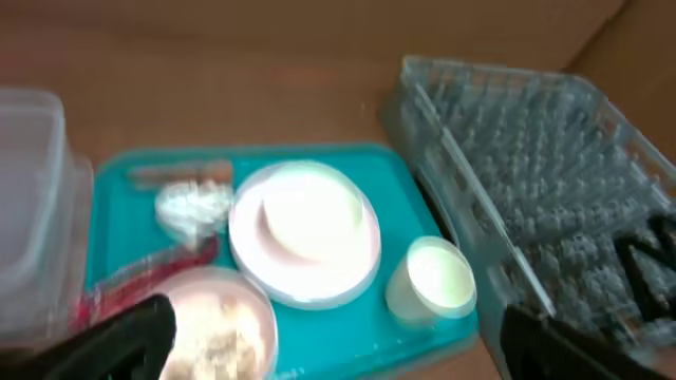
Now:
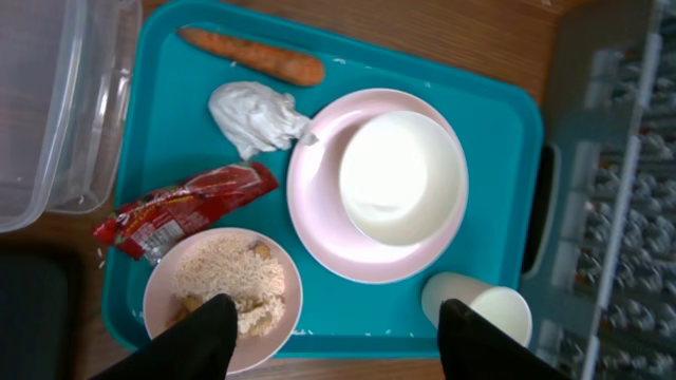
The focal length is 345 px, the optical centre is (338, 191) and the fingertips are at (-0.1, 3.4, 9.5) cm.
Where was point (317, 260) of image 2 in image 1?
[280, 299]
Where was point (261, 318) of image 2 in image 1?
[244, 353]
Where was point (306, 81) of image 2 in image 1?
[221, 176]
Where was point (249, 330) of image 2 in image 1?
[237, 371]
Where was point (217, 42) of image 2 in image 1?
[152, 171]
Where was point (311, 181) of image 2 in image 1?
[250, 237]
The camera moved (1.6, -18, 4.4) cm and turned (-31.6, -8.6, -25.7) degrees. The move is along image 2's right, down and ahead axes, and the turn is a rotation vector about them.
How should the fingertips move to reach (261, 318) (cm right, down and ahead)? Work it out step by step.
Match in image 1: (244, 353)
Lens distortion: small
With the camera's turn undone = (244, 353) rotated by (31.6, 8.6, 25.7) degrees = (287, 116)
Parallax in y = 116 - 318 = -202 px
Pixels from centre = 116 - 191 = -75 px
Depth = (focal length * move down - pixels from centre * move ahead) / parallax = (345 * (-18) - (-75) * 4.4) / (-202) = (-6210 - (-330)) / (-202) = -5880 / (-202) = 29.1 cm
Right of the camera = (x - centre x) * depth / focal length = (261 - 338) * 29.1 / 345 = -6.5 cm
Down from the camera = (y - centre y) * depth / focal length = (318 - 191) * 29.1 / 345 = 10.7 cm
Offset = (right, down, depth) - fingertips = (-6.5, 10.7, 29.1) - (-0.1, 3.4, 9.5) = (-6.4, 7.3, 19.6) cm
Between the fingers? no
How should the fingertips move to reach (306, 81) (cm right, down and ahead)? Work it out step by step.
Match in image 1: (221, 176)
Lens distortion: small
With the camera's turn undone = (221, 176) rotated by (31.6, 8.6, 25.7) degrees = (325, -83)
Parallax in y = -83 - 81 = -164 px
Pixels from centre = -83 - 191 = -274 px
Depth = (focal length * move down - pixels from centre * move ahead) / parallax = (345 * (-18) - (-274) * 4.4) / (-164) = (-6210 - (-1205.6)) / (-164) = -5004.4 / (-164) = 30.5 cm
Right of the camera = (x - centre x) * depth / focal length = (306 - 338) * 30.5 / 345 = -2.8 cm
Down from the camera = (y - centre y) * depth / focal length = (81 - 191) * 30.5 / 345 = -9.7 cm
Offset = (right, down, depth) - fingertips = (-2.8, -9.7, 30.5) - (-0.1, 3.4, 9.5) = (-2.7, -13.1, 21.0) cm
Between the fingers? no
